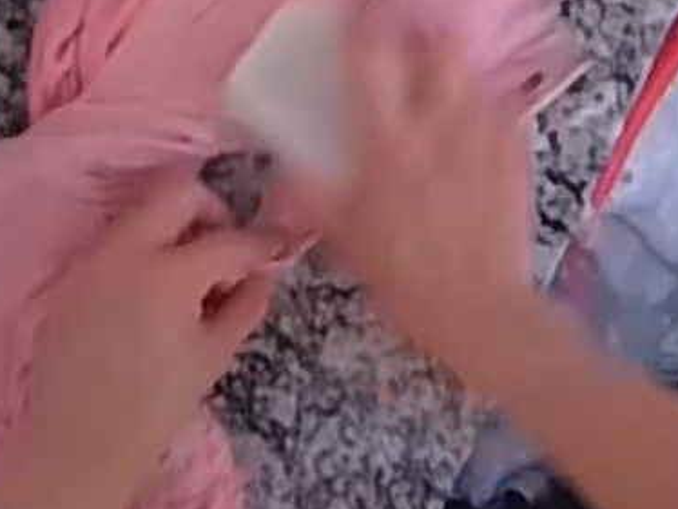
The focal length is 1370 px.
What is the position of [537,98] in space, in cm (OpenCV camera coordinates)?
(9.4, -7.4, 64.3)

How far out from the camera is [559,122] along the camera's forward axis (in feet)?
2.142

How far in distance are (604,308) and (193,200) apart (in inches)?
12.03

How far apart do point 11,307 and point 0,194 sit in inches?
1.90

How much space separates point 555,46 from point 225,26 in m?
0.157

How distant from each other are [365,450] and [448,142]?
154mm

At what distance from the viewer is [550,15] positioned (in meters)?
0.648

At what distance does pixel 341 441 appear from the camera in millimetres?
645

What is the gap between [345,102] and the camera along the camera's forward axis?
0.597 metres

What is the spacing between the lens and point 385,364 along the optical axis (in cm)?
64.8

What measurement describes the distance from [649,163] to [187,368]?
340 mm

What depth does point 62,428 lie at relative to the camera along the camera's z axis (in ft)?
1.893

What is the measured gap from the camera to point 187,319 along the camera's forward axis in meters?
0.565

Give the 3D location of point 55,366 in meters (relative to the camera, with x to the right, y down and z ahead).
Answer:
(-0.117, 0.046, 0.578)

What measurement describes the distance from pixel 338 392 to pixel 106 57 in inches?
7.35

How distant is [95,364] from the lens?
56.9 centimetres

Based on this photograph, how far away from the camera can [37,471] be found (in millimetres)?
585

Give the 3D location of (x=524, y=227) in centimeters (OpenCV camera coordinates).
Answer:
(8.3, -1.2, 60.9)
